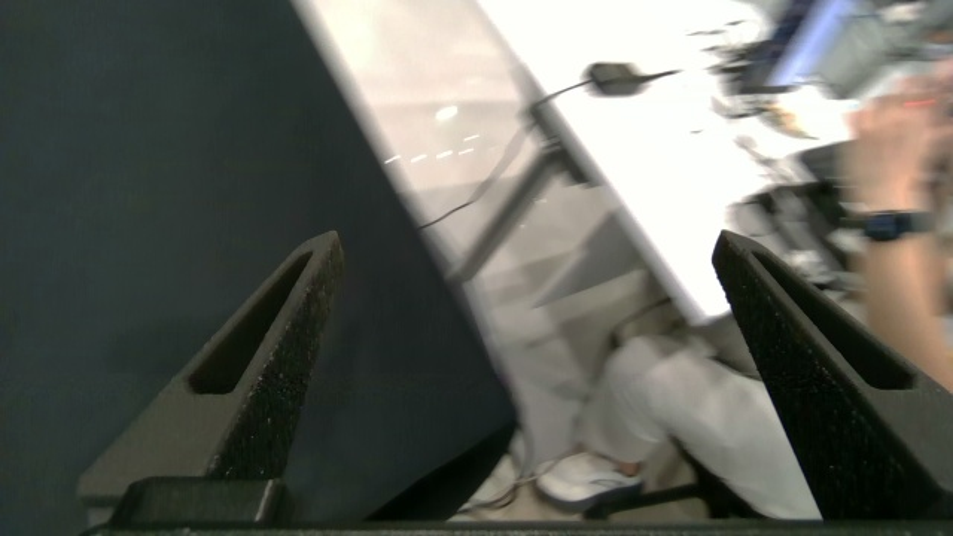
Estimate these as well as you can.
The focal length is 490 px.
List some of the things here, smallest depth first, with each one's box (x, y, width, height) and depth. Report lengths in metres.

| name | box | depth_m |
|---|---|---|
| black wristwatch | [849, 211, 85, 32] | 0.492 |
| white desk | [478, 0, 353, 325] | 0.681 |
| black power adapter | [587, 63, 92, 34] | 0.699 |
| computer monitor | [739, 0, 117, 94] | 0.780 |

